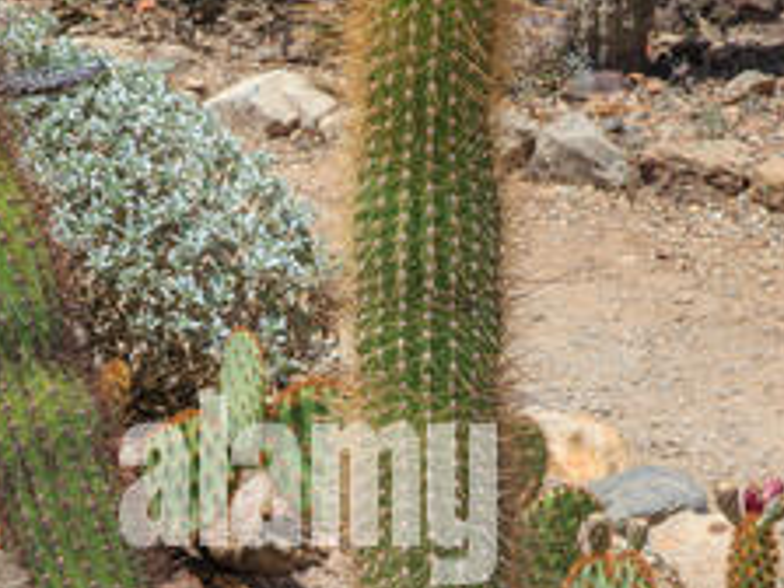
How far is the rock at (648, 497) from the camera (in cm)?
497.7
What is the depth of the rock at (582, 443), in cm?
528.1
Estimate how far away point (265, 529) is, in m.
4.426
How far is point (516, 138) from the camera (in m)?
8.012
